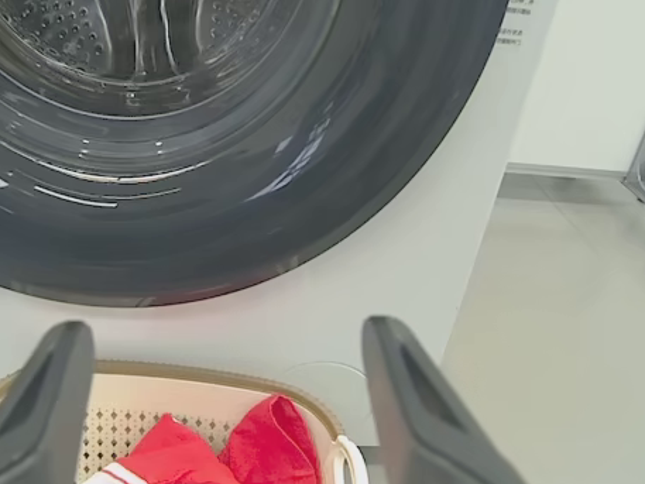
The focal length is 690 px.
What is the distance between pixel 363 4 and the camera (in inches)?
17.26

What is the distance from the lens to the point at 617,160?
123.3 cm

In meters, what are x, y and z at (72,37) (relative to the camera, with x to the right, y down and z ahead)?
(-0.175, -0.146, 0.473)

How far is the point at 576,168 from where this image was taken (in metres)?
1.24

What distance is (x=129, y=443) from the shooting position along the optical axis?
536 mm

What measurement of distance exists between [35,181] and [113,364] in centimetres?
17.1

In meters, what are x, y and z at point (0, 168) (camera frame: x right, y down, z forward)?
(-0.217, -0.051, 0.446)

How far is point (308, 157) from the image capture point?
0.46m

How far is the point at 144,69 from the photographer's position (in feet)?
1.59

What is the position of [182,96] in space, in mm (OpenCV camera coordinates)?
(-98, -104, 486)

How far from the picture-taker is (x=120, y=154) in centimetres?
47.0

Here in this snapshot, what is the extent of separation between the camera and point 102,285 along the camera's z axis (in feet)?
1.54

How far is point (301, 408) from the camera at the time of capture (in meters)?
0.53

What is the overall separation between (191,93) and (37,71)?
10.9cm
